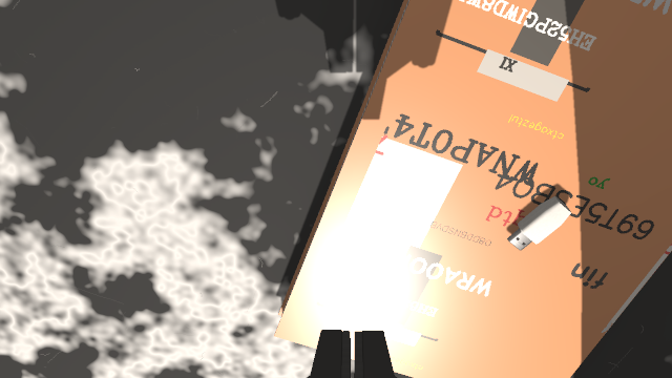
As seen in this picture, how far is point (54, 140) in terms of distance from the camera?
0.233 meters

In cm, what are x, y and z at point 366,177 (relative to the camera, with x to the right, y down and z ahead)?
(1.2, -0.4, 21.7)

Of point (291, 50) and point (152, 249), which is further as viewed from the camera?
point (152, 249)

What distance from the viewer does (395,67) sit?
196 millimetres

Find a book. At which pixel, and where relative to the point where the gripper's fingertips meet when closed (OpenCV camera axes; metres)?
(481,166), offset (0.052, -0.060, 0.049)

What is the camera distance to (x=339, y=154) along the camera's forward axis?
23.1cm

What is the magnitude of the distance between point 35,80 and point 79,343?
145 mm

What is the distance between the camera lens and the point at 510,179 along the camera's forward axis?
0.704 feet

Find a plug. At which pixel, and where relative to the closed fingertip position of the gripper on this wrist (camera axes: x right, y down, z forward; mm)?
(540, 223), offset (76, -38, 51)

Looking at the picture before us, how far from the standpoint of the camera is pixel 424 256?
9.21 inches

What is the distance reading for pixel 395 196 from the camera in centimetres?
22.1

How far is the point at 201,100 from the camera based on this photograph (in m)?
0.222

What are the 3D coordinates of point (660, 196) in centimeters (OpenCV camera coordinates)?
(12.9, 0.3, 21.5)

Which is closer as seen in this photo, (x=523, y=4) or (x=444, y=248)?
(x=523, y=4)

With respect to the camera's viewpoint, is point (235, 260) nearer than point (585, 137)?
No

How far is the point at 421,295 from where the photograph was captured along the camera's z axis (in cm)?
24.4

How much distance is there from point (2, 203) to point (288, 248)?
13.3 cm

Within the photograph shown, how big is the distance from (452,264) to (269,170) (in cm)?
8.9

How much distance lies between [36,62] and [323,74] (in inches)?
4.54
